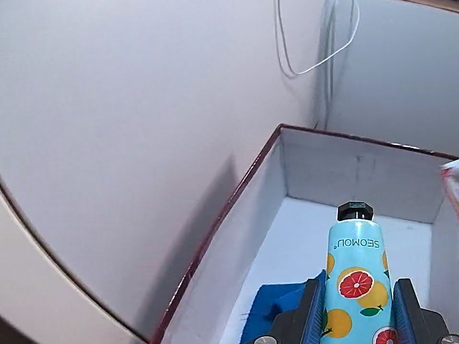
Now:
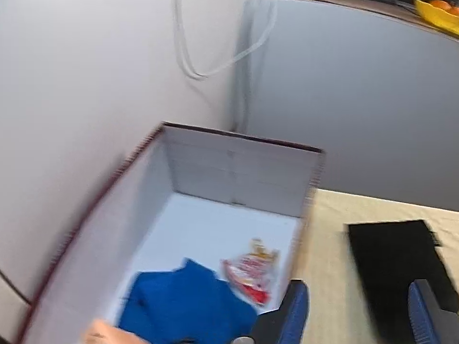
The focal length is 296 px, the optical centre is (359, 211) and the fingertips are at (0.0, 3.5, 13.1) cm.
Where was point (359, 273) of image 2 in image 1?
out of view
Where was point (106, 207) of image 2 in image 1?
[229, 220]
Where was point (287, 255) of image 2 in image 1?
[429, 264]
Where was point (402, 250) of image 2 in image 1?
out of view
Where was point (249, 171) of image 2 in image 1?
[376, 176]
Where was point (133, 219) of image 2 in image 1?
[251, 229]
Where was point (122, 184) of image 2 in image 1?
[244, 194]
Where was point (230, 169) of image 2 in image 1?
[355, 173]
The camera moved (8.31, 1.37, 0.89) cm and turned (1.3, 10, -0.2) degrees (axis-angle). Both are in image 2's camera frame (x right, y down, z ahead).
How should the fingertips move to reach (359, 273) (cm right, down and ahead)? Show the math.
In image 1: out of view, so can't triangulate
Estimated depth ≈ 30.1 cm
Right of the camera = (x - centre x) * depth / focal length = (359 - 359) * 30.1 / 296 = 0.0 cm
Down from the camera = (y - centre y) * depth / focal length = (273 - 211) * 30.1 / 296 = 6.3 cm
From the fingertips = (right, down, depth) - fingertips = (0.0, 6.3, 30.1) - (0.0, 3.5, 13.1) = (0.0, 2.8, 17.0) cm
Between the fingers? no
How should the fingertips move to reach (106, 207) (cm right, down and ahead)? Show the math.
In image 1: (229, 220)
Lens distortion: too large to triangulate
Estimated depth ≈ 18.9 cm
Right of the camera ≈ -22.1 cm
Down from the camera ≈ -0.4 cm
From the fingertips = (right, down, depth) - fingertips = (-22.1, -0.4, 18.9) - (0.0, 3.5, 13.1) = (-22.1, -3.9, 5.8) cm
Between the fingers? no
